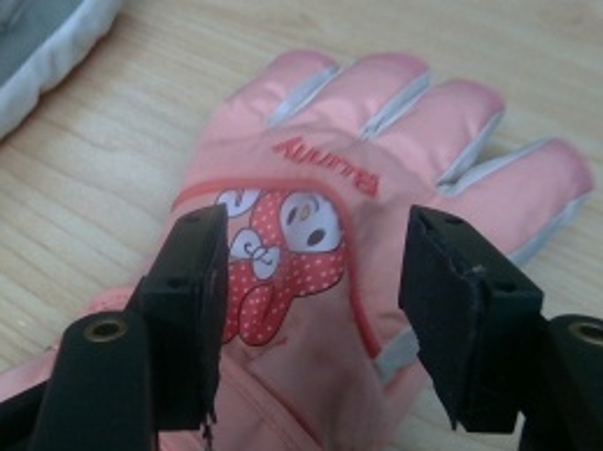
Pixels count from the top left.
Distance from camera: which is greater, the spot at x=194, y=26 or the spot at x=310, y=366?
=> spot at x=194, y=26
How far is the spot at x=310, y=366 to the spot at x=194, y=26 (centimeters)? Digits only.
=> 15.5
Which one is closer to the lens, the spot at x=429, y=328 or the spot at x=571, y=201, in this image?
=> spot at x=429, y=328
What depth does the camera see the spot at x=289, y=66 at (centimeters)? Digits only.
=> 18.4
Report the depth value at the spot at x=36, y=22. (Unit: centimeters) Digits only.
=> 17.0
